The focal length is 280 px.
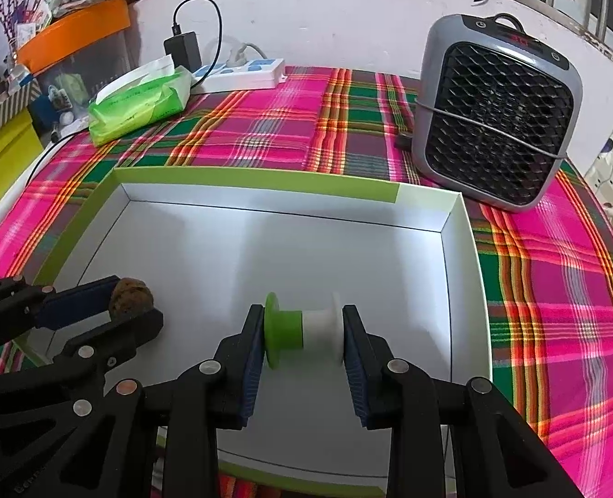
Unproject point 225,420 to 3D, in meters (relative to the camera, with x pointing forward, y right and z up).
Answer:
(0.064, -0.022, -0.047)

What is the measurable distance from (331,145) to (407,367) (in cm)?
19.9

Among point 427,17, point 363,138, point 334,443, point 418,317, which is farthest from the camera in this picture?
point 427,17

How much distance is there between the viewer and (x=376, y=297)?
14.3 centimetres

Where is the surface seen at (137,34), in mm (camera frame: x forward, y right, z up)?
(386, -360, 459)

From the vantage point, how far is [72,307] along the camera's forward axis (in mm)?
105

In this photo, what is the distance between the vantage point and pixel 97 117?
251mm

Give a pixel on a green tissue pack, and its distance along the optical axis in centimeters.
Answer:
(138,105), 26.0 centimeters

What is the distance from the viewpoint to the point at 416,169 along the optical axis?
0.213 metres

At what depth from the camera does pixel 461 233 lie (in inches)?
5.24

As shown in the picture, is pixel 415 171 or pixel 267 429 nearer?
pixel 267 429

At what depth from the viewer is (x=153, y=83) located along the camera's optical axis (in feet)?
0.869

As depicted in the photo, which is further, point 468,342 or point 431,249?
point 431,249

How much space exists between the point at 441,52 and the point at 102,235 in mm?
262

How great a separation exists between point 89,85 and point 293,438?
624 mm

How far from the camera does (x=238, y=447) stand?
99 millimetres

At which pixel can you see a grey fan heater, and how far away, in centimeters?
(495, 114), 13.2 centimeters

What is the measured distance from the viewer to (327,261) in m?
0.157

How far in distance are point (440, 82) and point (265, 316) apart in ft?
0.547
